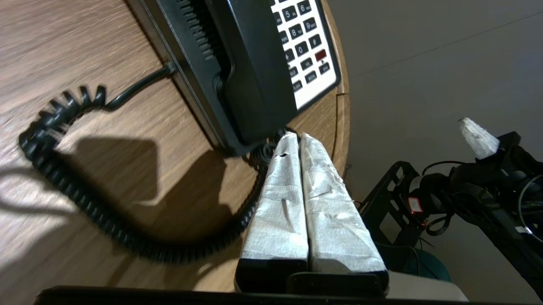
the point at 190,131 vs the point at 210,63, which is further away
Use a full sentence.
Of the point at 190,131 and the point at 210,63, the one farther from the camera is the point at 190,131.
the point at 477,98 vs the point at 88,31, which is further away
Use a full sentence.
Of the point at 477,98 and the point at 88,31, the one farther from the camera is the point at 477,98.
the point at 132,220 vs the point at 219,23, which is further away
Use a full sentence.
Of the point at 132,220 and the point at 219,23, the one farther from the camera is the point at 132,220.
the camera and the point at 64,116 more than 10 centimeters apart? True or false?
True.
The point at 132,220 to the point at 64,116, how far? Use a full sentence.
The point at 132,220 and the point at 64,116 are 8.3 centimeters apart.
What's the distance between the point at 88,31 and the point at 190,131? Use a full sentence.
The vector from the point at 88,31 to the point at 190,131 has a length of 9.7 centimeters.
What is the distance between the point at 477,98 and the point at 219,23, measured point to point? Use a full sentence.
The segment joining the point at 477,98 and the point at 219,23 has a length of 75.6 centimeters.
